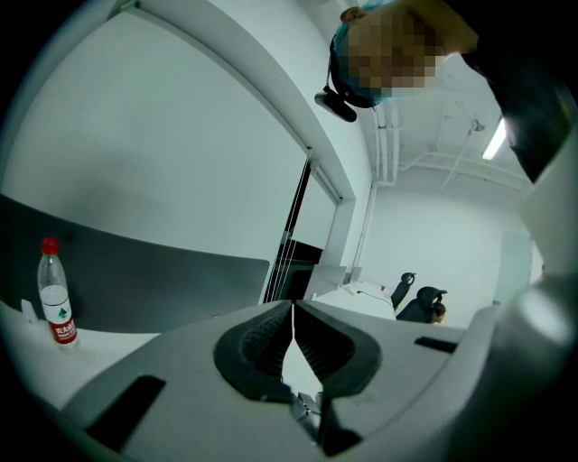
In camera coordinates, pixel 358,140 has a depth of 1296 mm.
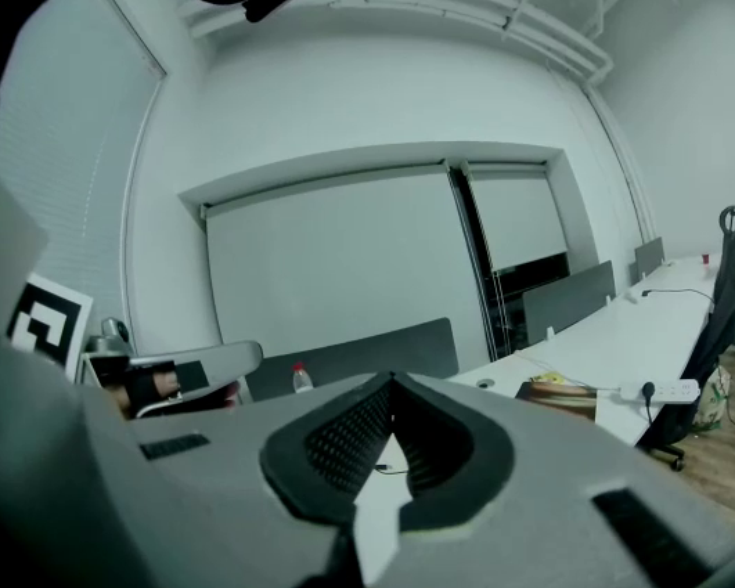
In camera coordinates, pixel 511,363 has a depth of 702 mm.
